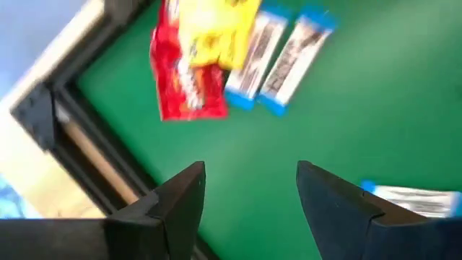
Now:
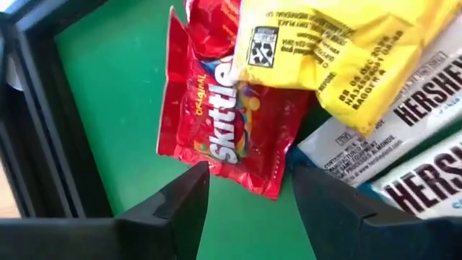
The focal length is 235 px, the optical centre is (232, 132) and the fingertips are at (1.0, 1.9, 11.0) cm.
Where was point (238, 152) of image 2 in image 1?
[202, 99]
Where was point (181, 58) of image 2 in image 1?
[159, 66]
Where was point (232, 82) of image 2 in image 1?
[187, 67]
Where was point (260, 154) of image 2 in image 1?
[211, 95]
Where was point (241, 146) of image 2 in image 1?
[202, 96]
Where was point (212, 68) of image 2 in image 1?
[176, 65]
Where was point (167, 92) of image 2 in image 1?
[158, 86]
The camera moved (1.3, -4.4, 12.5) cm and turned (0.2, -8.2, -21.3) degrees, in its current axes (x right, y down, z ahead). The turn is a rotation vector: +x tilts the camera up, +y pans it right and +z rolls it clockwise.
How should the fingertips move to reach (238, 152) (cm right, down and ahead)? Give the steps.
Same point in image 1: (202, 99)
Lens distortion: small
Corrected for the turn = (202, 99) rotated by (-0.2, 8.2, 21.3) degrees = (249, 98)
Disparity in y = 98 − 152 = -54 px
Pixels from centre = 98 − 132 = -34 px
Depth = (focal length × move down − pixels from centre × move ahead) / disparity = (235 × (-4.4) − (-34) × 12.5) / (-54) = (-1034 − (-425)) / (-54) = -609 / (-54) = 11.3 cm
Right of the camera = (x − centre x) × depth / focal length = (238 − 232) × 11.3 / 235 = 0.3 cm
Down from the camera = (y − centre y) × depth / focal length = (152 − 132) × 11.3 / 235 = 1.0 cm
From the fingertips = (right, down, depth) − fingertips = (0.3, 1.0, 11.3) − (1.0, 1.9, 11.0) = (-0.7, -0.9, 0.3) cm
If I closed now, would that point be between the fingertips? maybe
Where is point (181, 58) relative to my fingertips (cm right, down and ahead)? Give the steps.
Same point in image 1: (159, 66)
Lens distortion: small
Corrected for the turn = (159, 66) rotated by (-0.2, 8.2, 21.3) degrees = (222, 53)
Disparity in x = 222 − 181 = 41 px
Pixels from centre = 222 − 232 = -10 px
Depth = (focal length × move right − pixels from centre × move ahead) / disparity = (235 × 1.3 − (-10) × 12.5) / 41 = (305.5 − (-125)) / 41 = 430.5 / 41 = 10.5 cm
Right of the camera = (x − centre x) × depth / focal length = (181 − 232) × 10.5 / 235 = -2.3 cm
Down from the camera = (y − centre y) × depth / focal length = (58 − 132) × 10.5 / 235 = -3.3 cm
From the fingertips = (right, down, depth) − fingertips = (-2.3, -3.3, 10.5) − (1.0, 1.9, 11.0) = (-3.3, -5.2, -0.5) cm
If I closed now, would that point be between the fingertips? no
